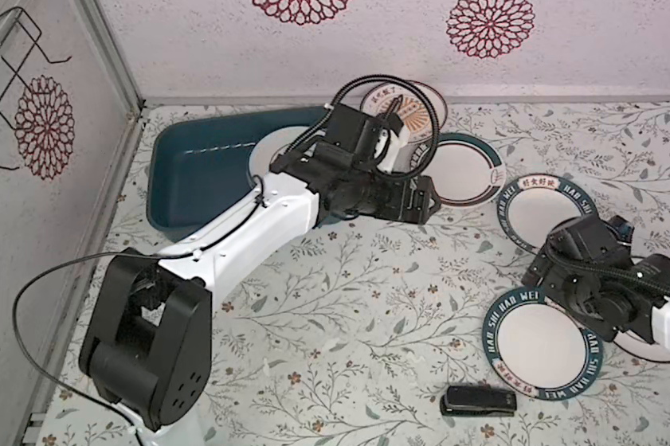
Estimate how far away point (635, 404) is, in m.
0.855
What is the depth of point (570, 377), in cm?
86.6
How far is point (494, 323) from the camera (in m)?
0.920
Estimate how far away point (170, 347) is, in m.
0.469
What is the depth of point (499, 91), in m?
1.290
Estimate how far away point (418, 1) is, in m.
1.117
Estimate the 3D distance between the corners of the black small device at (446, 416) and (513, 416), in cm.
9.4
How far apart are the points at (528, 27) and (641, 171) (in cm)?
35.4
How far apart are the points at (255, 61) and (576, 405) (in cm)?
85.8
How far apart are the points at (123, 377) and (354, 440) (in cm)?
43.7
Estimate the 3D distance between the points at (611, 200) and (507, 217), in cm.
20.5
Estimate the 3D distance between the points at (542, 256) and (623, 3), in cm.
58.5
